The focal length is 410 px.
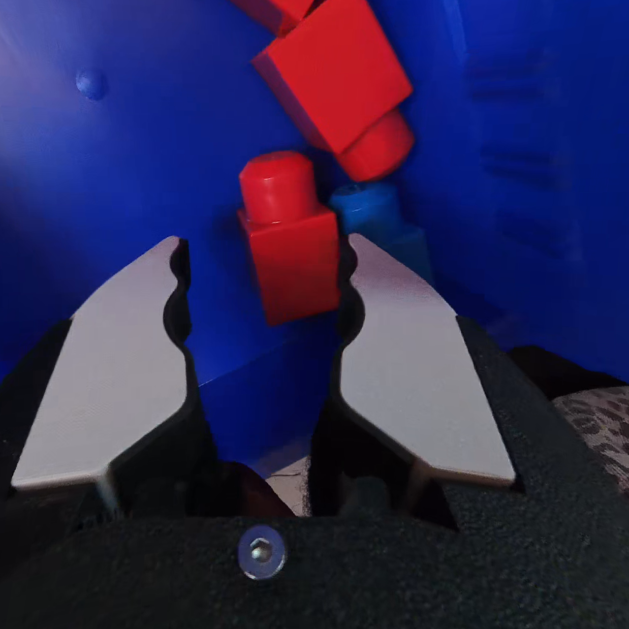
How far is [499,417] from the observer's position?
7.7cm

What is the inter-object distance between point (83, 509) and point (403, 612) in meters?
0.043

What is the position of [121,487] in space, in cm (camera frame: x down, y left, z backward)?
(2.6, 3.1, -6.5)

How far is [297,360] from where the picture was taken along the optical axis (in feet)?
0.611

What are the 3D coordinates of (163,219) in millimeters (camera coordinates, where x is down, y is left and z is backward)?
(-39, 60, -151)

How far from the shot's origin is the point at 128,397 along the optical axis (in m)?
0.073

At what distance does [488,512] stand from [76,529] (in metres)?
0.057

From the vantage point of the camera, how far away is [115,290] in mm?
95

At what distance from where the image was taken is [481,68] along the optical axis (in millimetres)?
104

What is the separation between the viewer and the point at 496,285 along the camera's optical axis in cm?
15.8

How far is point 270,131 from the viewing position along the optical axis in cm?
14.7

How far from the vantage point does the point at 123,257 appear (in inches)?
6.02

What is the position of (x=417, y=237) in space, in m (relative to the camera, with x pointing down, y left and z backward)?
(-0.030, -0.036, -0.152)

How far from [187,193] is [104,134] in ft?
0.116

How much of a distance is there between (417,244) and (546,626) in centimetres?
11.9

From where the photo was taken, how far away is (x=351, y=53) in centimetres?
11.4
